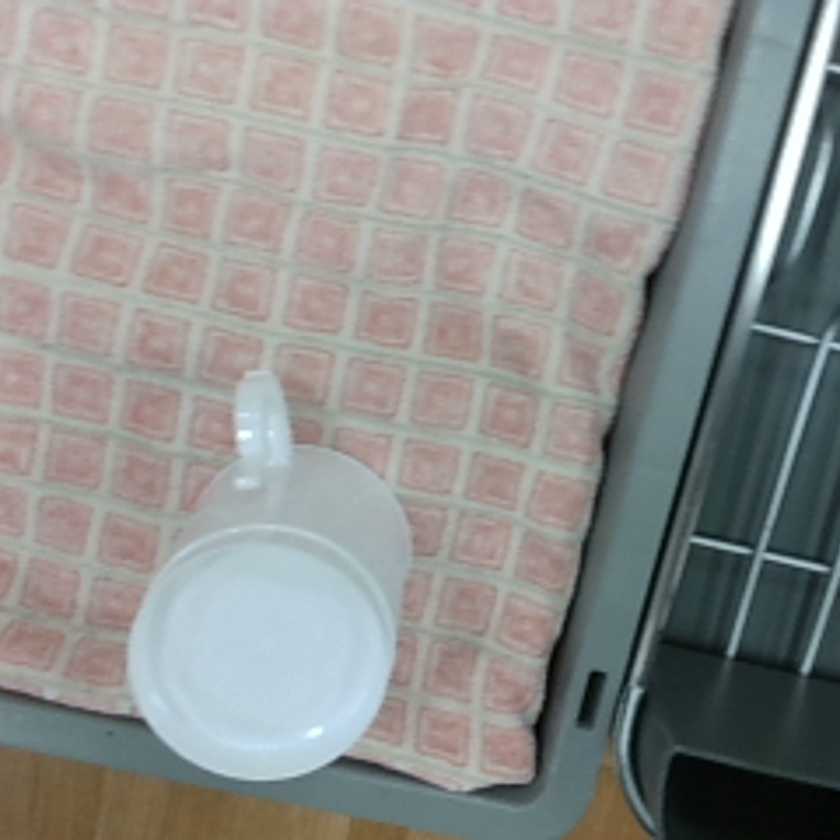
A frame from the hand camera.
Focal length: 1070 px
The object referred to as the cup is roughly 10.1 cm long.
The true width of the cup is 6.0 cm.
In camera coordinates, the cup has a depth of 27.6 cm.
